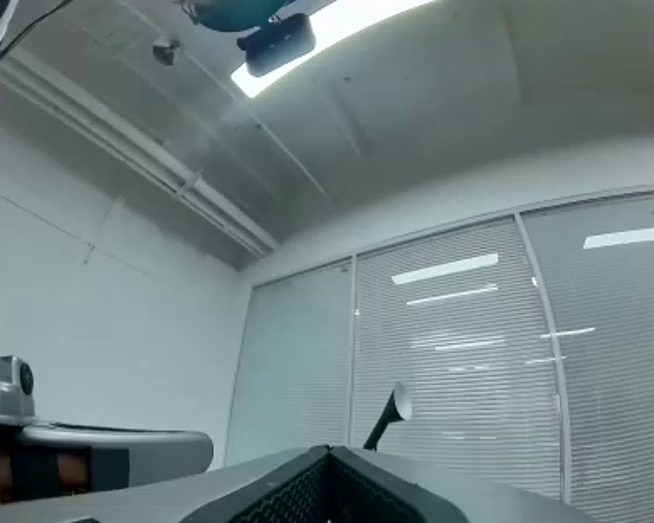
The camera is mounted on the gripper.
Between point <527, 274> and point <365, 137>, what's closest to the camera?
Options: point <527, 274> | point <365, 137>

point <527, 274>

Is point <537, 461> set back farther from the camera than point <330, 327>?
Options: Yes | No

No

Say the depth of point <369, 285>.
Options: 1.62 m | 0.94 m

1.62 m

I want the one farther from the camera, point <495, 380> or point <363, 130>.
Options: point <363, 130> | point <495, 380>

point <363, 130>

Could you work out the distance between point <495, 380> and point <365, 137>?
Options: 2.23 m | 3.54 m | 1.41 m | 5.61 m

2.23 m

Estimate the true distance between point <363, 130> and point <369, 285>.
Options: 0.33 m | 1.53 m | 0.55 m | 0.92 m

1.53 m

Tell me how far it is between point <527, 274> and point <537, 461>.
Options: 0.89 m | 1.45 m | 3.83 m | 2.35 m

0.89 m

